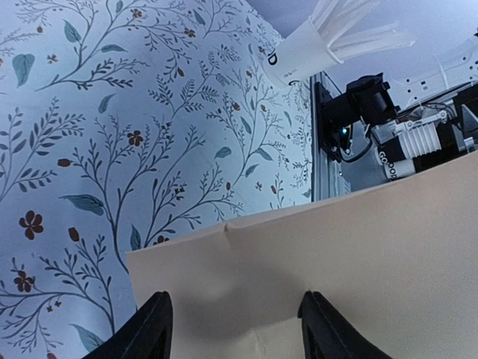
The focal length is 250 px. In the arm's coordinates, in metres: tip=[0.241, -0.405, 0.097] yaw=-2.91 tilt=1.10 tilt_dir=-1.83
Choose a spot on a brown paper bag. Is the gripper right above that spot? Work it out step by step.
Brown paper bag: at (389, 250)
Spot straight below the gripper: (213, 303)
Error right in the image ≈ 0.031 m
Error up in the image ≈ 0.015 m
Image right, in the arm's axes = (cos(yaw), sin(yaw)) = (cos(-2.91), sin(-2.91)) = (-0.973, -0.230)
Image up, in the arm's axes = (-sin(yaw), cos(yaw)) = (0.230, -0.973)
Move = error right × image right + error up × image up = 0.031 × (-0.973, -0.230) + 0.015 × (0.230, -0.973) = (-0.027, -0.022) m
Target = tip + move = (0.241, -0.405) + (-0.027, -0.022) = (0.214, -0.427) m
Distance to move = √((-0.027)² + (-0.022)²) = 0.035 m
Lined up (within 0.02 m)? 0.035 ≥ 0.02, so no
